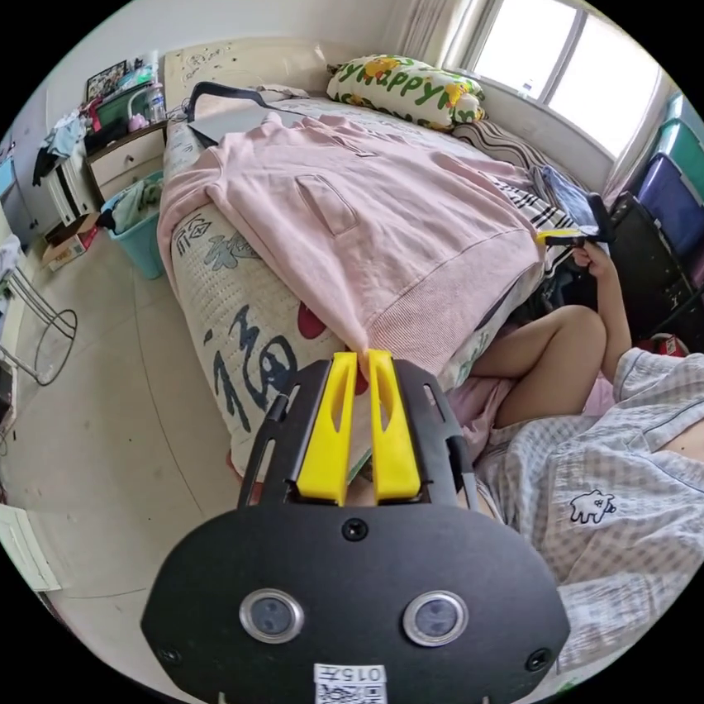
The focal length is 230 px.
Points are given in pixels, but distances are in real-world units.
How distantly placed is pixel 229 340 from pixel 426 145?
986mm

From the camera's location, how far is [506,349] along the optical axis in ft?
1.876

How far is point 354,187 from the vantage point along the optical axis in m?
0.319

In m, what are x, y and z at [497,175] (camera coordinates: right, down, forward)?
(0.529, -0.647, 0.596)

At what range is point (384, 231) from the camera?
0.825ft

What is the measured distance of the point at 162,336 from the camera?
0.769 m

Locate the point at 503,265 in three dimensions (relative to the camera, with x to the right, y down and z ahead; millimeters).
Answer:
(243, -138, 309)

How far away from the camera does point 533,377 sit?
483mm

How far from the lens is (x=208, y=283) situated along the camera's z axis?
0.785ft

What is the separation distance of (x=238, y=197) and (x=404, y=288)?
0.280m

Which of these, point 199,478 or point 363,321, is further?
point 199,478

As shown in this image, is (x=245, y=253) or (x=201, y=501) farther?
(x=201, y=501)

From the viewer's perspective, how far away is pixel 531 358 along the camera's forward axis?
503mm

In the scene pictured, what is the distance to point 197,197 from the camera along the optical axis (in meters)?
0.290

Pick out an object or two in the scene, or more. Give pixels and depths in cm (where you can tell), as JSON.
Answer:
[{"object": "pink hoodie", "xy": [358, 207], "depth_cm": 26.4}, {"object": "black handle", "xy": [226, 108]}, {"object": "blue basket", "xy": [139, 228]}, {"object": "yellow-green printed pillow", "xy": [407, 92]}]

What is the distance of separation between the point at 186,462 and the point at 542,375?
3.658 feet

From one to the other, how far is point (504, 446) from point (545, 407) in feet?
0.454

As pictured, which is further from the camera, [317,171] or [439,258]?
[317,171]
